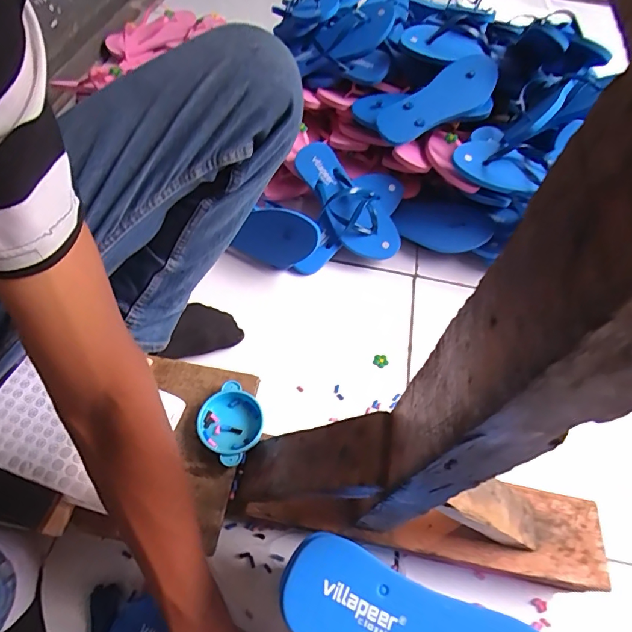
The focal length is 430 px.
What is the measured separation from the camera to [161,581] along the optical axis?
13.56 inches

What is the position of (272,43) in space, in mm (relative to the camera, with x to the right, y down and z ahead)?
(-37, -234, 372)

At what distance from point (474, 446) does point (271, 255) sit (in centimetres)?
57.5

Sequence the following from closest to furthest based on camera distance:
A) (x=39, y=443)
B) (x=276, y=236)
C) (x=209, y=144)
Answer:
(x=209, y=144), (x=39, y=443), (x=276, y=236)

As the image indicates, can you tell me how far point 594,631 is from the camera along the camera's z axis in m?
0.484

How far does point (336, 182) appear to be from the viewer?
744 mm

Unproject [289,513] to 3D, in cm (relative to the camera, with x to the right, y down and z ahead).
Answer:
(-2.9, 21.6, 47.2)

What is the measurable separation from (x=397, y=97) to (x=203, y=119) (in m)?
0.503

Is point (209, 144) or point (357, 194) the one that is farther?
point (357, 194)

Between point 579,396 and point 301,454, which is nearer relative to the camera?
point 579,396

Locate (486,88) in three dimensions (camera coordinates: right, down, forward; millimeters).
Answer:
(296, -395, 752)

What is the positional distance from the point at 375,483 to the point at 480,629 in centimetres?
12.7

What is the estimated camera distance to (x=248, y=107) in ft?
1.207

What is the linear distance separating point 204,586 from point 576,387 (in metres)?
0.373

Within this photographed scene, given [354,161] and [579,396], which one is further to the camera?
[354,161]

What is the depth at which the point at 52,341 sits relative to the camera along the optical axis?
27.8 cm

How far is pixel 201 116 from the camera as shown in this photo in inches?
14.31

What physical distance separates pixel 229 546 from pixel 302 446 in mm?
199

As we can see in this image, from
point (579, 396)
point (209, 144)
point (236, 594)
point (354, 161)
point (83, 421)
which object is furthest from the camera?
point (354, 161)

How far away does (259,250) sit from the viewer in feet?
2.398

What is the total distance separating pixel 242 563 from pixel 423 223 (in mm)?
620

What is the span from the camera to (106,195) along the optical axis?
1.228 ft

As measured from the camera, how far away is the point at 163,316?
21.24 inches
